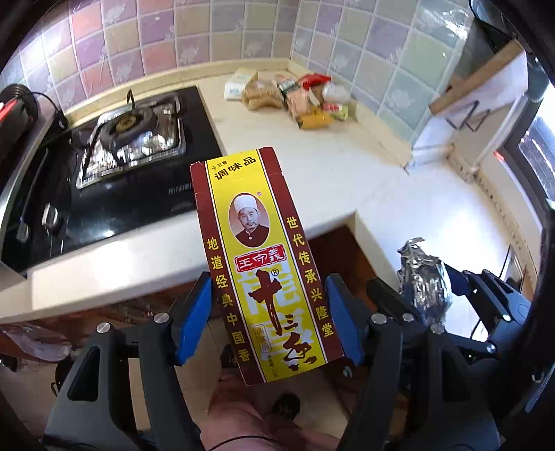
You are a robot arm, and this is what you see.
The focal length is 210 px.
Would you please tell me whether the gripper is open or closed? The gripper is closed around an object.
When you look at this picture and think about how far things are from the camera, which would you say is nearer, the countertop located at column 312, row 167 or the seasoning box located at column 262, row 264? That would be the seasoning box.
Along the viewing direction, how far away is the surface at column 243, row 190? About 128 millimetres from the camera.
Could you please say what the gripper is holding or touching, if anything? It is holding a yellow and dark red box with a portrait of a man on it.
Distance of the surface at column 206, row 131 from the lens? Maybe 379 millimetres.
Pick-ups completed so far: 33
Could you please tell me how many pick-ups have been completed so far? 33 pick-ups
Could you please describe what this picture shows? A kitchen with a white countertop, a black gas stove on the left, a tiled wall and some colourful packages at the back is seen past a black gripper in the foreground.
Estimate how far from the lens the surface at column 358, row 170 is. About 378 millimetres.
